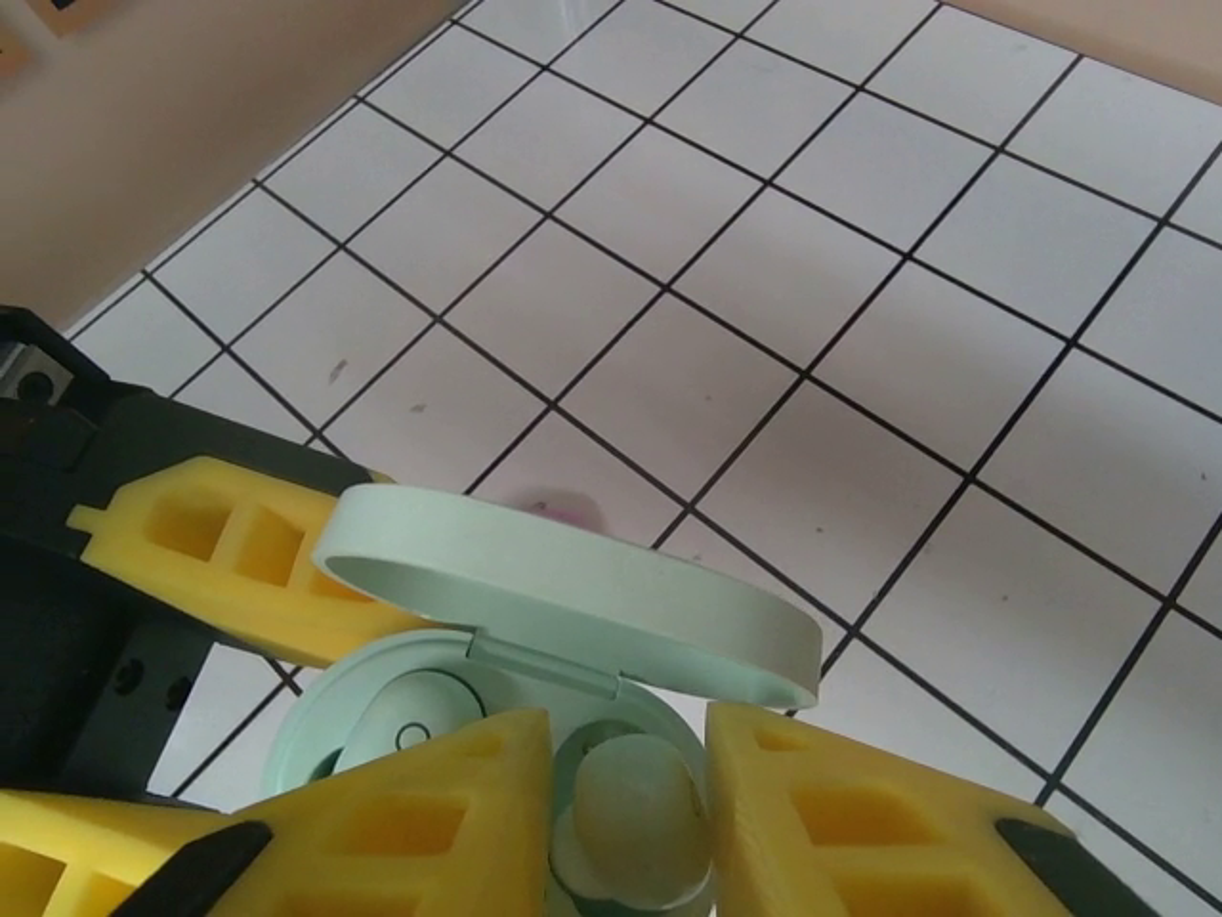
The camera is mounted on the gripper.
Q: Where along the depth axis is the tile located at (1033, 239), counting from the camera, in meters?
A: about 0.429 meters
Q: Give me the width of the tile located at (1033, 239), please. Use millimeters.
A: about 94 millimeters
